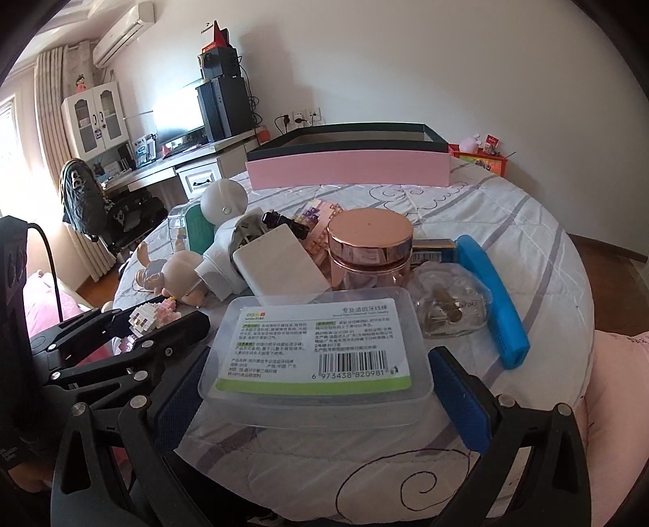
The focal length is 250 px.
Question: I need the depth offset of the spot at [188, 277] relative to the spot at [286, 342], please. Report lengths in centimeters. Reply in plain English.
Answer: Looks like 6.4 cm.

Question: Work out how far the spot at [328, 181] is from the camera's viewpoint. Report lengths in centimeters. Reply in plain English.
Answer: Roughly 32.5 cm from the viewpoint.

Question: Distance of the spot at [252, 255] from the lens (centimeters)? Reply in plain English.
Answer: I'd say 14.4 cm.

Question: Depth reading at the spot at [346, 212] (centimeters)? Reply in plain English.
Answer: 14.2 cm or so.

Question: Quick one: depth of the spot at [518, 180] (centimeters)? Reply in plain English.
Answer: That's 114.0 cm.

Question: From where this photo was taken, how far away is the spot at [250, 472] (centimeters)? Reply in plain English.
Answer: The depth is 8.2 cm.

Question: Checking: how far is the spot at [250, 472] from the spot at [346, 212] (centimeters)? Reply in plain English.
Answer: It's about 14.5 cm.

